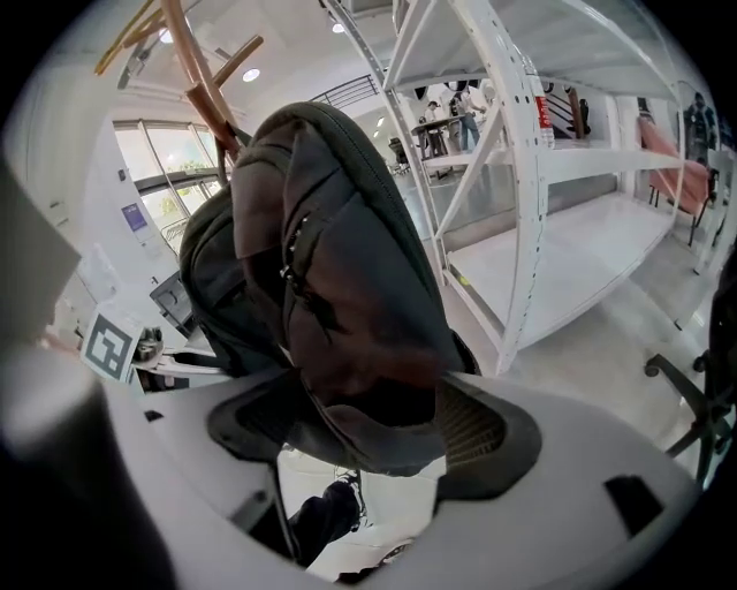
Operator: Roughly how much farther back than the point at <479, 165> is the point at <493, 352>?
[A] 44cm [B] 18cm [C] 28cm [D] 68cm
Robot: C
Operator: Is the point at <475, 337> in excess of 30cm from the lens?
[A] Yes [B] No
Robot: A
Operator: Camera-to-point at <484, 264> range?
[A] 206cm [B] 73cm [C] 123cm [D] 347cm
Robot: B
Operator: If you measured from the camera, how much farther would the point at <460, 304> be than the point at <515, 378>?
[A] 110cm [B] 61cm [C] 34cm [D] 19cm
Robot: C
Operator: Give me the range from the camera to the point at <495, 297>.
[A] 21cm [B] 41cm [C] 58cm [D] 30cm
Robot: C
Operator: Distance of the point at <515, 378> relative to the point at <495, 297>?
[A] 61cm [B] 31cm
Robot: B
